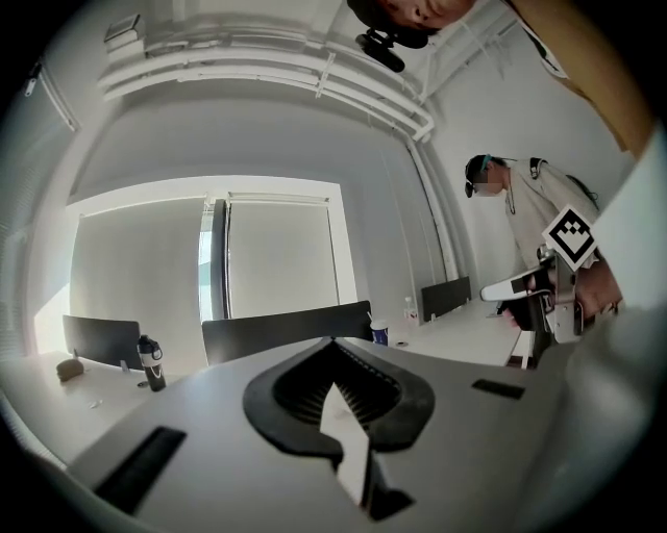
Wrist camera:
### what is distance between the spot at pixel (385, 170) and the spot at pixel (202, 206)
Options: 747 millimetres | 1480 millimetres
1480 millimetres

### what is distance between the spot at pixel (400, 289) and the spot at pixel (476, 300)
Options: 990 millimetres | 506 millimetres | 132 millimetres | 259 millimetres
990 millimetres

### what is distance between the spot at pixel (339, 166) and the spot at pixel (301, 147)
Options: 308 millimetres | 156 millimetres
308 millimetres

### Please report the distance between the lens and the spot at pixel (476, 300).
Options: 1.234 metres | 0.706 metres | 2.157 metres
1.234 metres

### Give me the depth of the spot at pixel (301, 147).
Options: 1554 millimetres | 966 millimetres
966 millimetres

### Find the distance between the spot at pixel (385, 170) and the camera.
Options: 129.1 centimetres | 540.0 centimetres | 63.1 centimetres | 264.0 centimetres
129.1 centimetres

